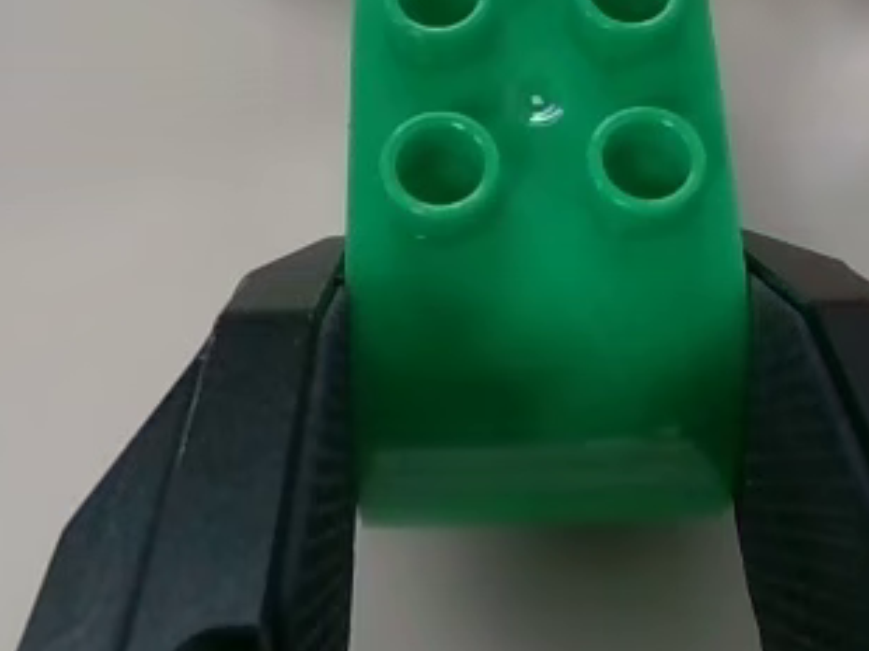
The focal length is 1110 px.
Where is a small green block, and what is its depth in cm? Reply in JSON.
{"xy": [542, 209], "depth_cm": 8.6}
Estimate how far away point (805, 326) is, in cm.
7.4
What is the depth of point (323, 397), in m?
0.07
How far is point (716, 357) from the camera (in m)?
0.08
